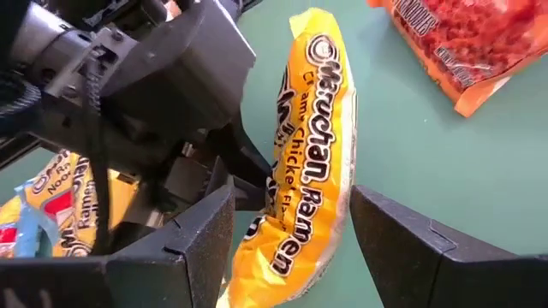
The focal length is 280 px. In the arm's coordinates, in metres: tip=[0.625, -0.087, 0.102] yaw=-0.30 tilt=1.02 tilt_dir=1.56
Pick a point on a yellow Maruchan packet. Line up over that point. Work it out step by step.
Yellow Maruchan packet: at (286, 249)
Where the gripper would land: (301, 202)
Gap right in the image ≈ -0.010 m
Gap up in the image ≈ -0.016 m
Image right, in the arm's axes = (cos(yaw), sin(yaw)) = (cos(-0.30), sin(-0.30)) = (0.955, -0.296)
Image up, in the arm's axes = (-sin(yaw), cos(yaw)) = (0.296, 0.955)
Move = gap right · image right + gap up · image up = -0.010 · (0.955, -0.296) + (-0.016) · (0.296, 0.955) = (-0.014, -0.012) m
Target = tip + move = (0.625, -0.087) + (-0.014, -0.012) = (0.611, -0.099) m
Distance to move = √((-0.014)² + (-0.012)²) = 0.018 m
Lined up before the move (within 0.02 m)? 0.018 < 0.02, so yes
